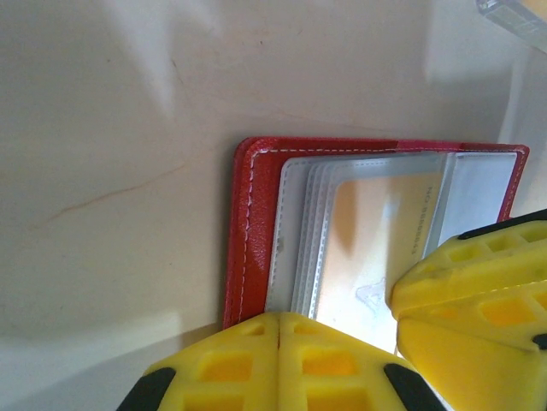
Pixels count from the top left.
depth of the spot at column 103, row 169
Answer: 62 millimetres
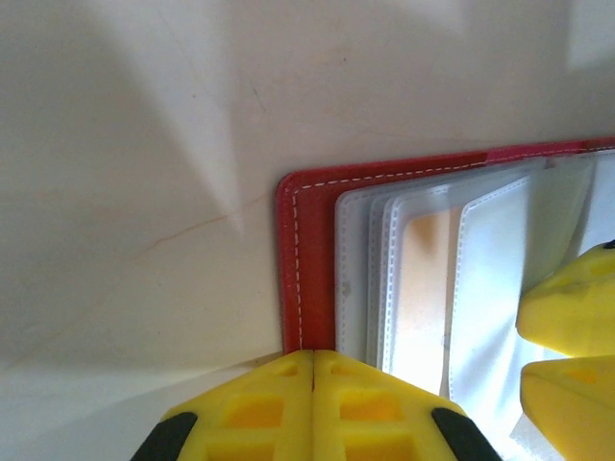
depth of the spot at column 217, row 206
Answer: 75 millimetres
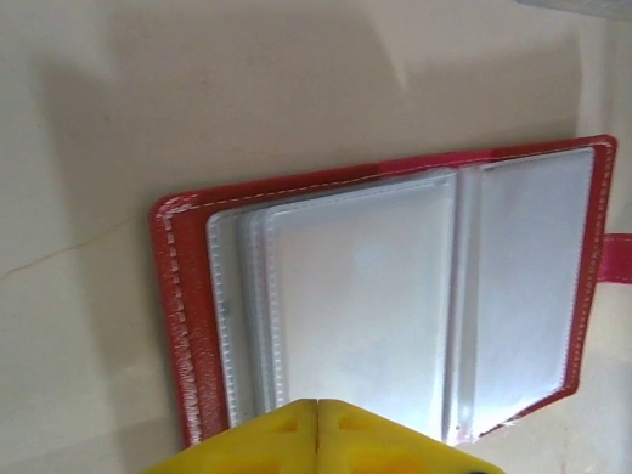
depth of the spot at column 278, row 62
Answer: 107 millimetres
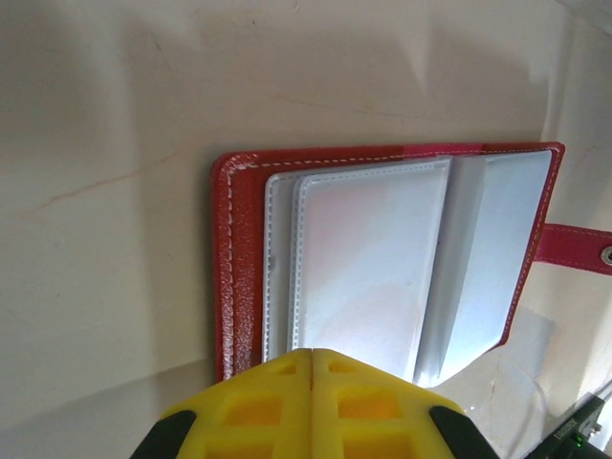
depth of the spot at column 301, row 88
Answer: 89 millimetres
